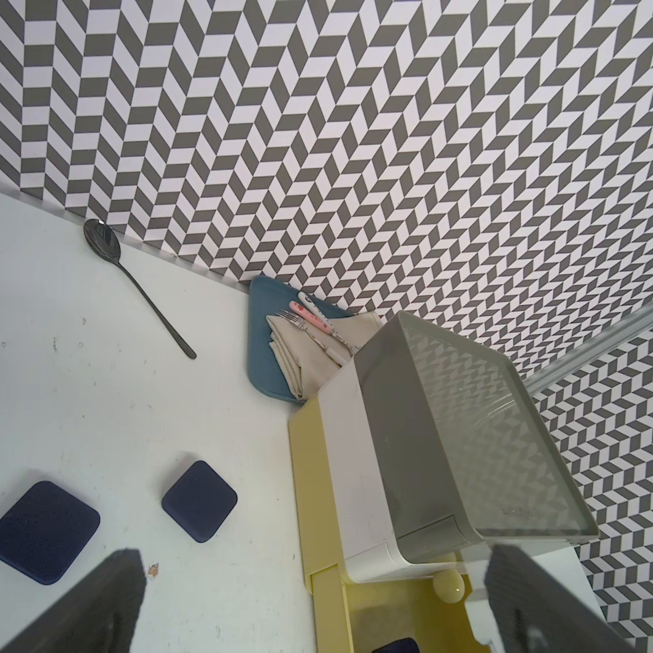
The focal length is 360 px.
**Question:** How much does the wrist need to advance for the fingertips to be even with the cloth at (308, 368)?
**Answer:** Close to 392 mm.

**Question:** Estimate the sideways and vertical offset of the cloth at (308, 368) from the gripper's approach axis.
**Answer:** Move 16 mm right and 170 mm down.

